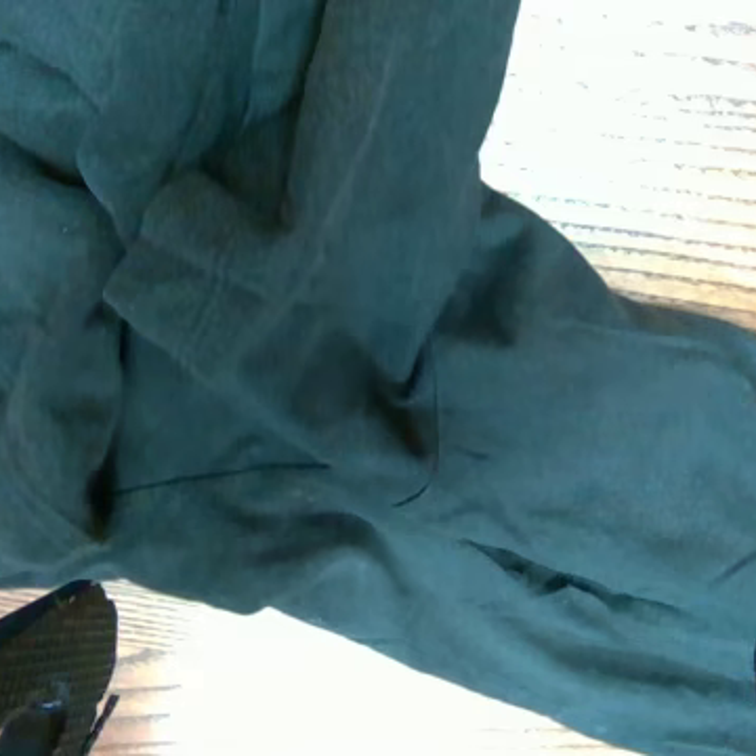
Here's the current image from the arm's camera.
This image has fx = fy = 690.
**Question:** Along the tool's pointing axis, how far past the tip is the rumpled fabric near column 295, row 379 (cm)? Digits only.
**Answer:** 11.4

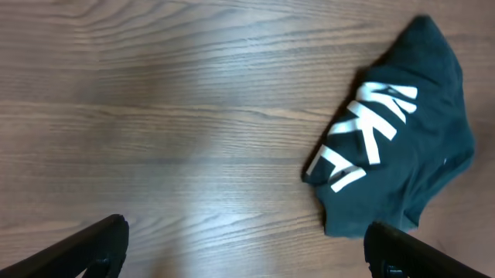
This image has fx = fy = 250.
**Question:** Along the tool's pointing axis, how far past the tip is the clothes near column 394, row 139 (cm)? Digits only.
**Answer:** 22.0

